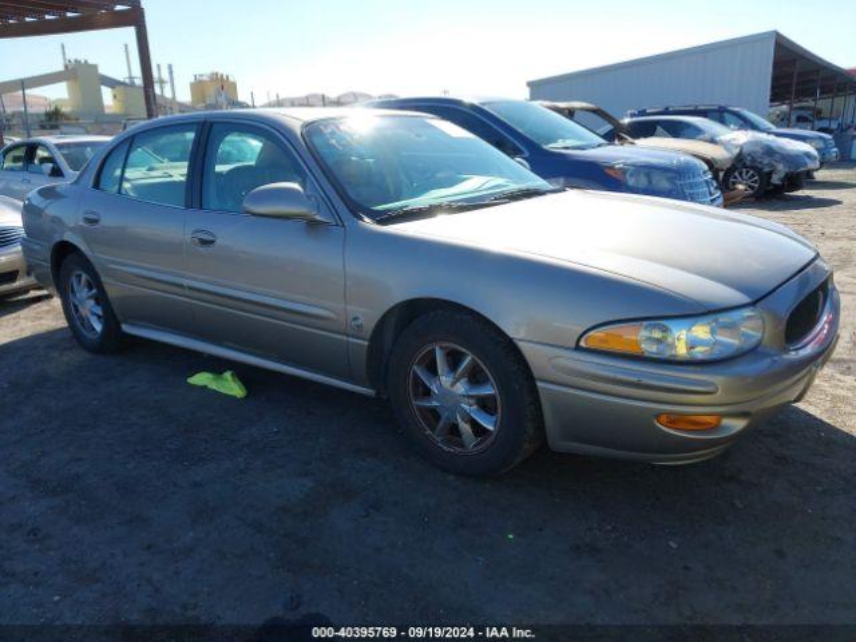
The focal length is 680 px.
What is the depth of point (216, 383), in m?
4.098
